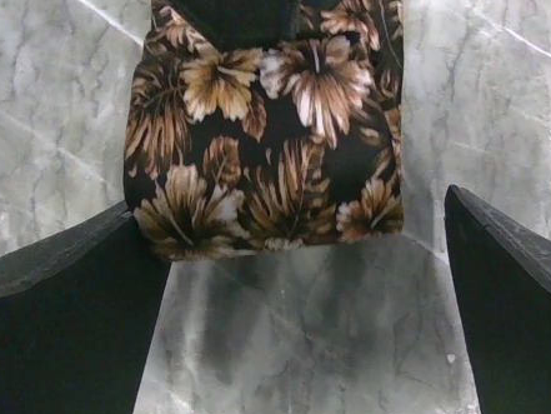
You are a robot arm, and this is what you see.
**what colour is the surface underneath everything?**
it's a greyish colour with lighter and darker veins.

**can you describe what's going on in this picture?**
a dark item with a floral print is lying on a marble-look surface, with its top cut off by the edge of the photo. the dark fingers of a gripper reach in from the left and right sides.

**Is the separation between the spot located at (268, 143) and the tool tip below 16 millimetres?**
nope

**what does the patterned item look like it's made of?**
it looks like it's made of fabric.

